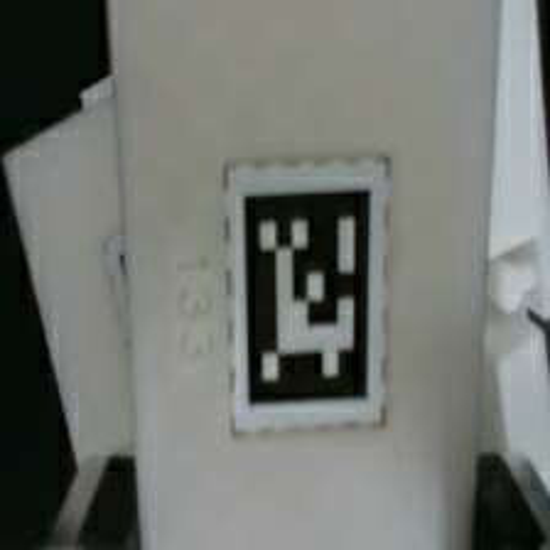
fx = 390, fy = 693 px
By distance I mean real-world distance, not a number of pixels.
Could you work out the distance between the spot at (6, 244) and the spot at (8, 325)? 3.0 cm
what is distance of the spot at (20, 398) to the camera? 25.3 cm
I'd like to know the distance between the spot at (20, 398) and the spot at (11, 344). 2.1 cm
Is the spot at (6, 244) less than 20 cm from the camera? No
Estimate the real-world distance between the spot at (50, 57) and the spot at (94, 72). 2.6 cm
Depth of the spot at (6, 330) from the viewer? 24.6 cm
